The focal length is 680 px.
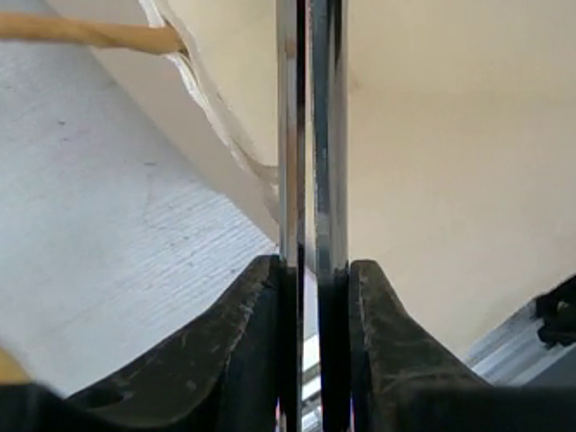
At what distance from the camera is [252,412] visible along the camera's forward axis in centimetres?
9.0

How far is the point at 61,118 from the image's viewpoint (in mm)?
412

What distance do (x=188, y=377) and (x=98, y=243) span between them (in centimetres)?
35.8

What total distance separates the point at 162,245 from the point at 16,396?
409mm

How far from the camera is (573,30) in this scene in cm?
19.3

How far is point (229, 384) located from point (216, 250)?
0.372 meters

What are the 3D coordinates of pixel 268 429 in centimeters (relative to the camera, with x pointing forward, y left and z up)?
(10.7, 0.3, -3.3)

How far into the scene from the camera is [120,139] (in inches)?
16.69

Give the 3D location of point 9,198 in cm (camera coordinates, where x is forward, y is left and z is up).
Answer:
(40.9, 16.1, 1.0)

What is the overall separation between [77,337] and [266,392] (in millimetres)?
353

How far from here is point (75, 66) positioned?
1.349 feet

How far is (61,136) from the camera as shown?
0.413m

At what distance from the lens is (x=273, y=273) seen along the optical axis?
0.133 metres

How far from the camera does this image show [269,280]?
0.418 ft

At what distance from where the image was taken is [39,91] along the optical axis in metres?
0.407

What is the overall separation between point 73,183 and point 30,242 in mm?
43

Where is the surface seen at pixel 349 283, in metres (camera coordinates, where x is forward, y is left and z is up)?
(0.125, -0.011, -0.012)
